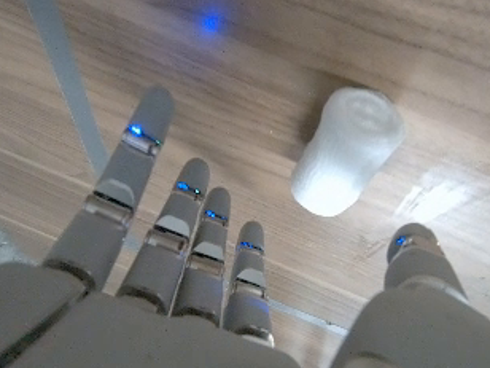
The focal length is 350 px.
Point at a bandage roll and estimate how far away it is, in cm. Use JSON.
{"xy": [346, 150], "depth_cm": 13.8}
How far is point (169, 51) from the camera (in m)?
0.17
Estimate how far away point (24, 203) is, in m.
0.39
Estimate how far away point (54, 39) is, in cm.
18.6
